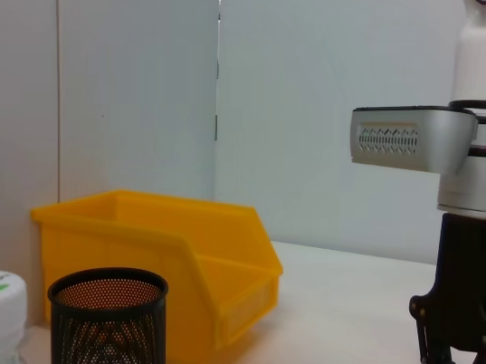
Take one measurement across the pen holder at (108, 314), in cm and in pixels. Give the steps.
Actual size ≈ 7.4 cm
Opposite edges: (52, 315), (165, 315)
Apparent size = 165 − 52 = 113 px
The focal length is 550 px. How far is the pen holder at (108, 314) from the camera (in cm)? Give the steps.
Depth = focal length × actual size ÷ apparent size = 550 × 7.4 ÷ 113 = 36.0 cm
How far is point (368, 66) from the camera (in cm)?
81.6
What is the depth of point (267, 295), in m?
0.54
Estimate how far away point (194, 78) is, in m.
0.84
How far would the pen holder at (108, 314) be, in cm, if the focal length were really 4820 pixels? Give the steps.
Depth = focal length × actual size ÷ apparent size = 4820 × 7.4 ÷ 113 = 315.6 cm
